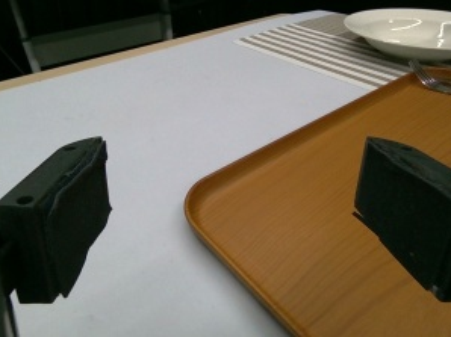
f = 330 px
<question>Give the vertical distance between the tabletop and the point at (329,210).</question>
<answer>about 0.000 m</answer>
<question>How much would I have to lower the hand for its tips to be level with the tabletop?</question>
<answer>about 0.101 m</answer>
